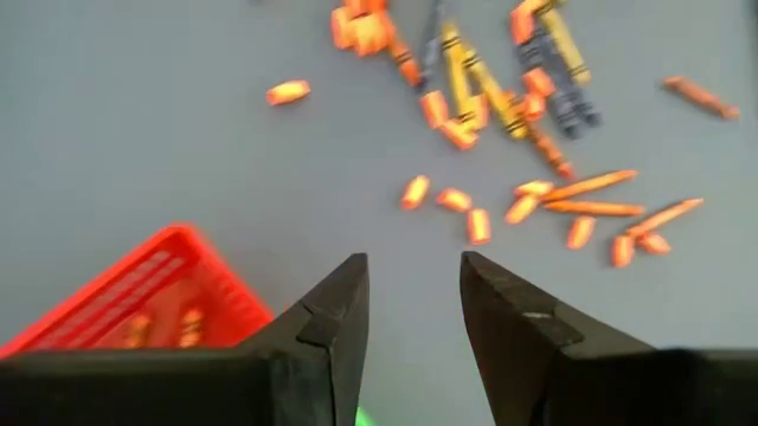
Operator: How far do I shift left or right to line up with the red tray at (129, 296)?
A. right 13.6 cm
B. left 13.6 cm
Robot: B. left 13.6 cm
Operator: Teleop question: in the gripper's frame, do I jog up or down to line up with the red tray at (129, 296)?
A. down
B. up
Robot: A. down
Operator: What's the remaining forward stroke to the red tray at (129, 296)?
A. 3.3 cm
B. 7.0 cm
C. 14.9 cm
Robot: B. 7.0 cm
